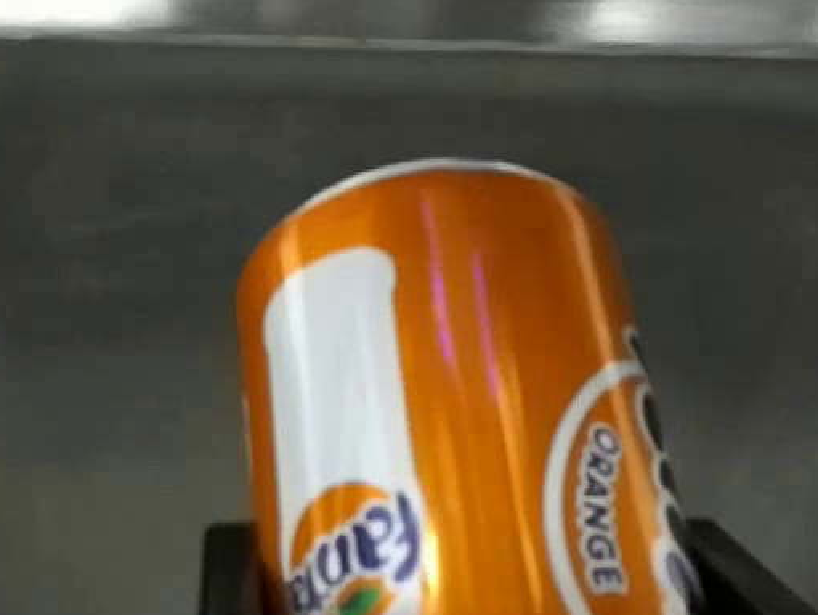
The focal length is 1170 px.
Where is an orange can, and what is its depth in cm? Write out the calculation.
Position in the image: (475, 562)
Opposite edges: (264, 566), (669, 471)
Span in the image = sqrt((669 - 264)^2 + (566 - 471)^2) = 416 px
Real span ≈ 5.2 cm
Depth = focal length * real span / span in the image = 1170 * 5.2 / 416 = 14.6 cm
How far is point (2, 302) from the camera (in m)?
0.411
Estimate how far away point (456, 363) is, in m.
0.142
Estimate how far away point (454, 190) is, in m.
0.152
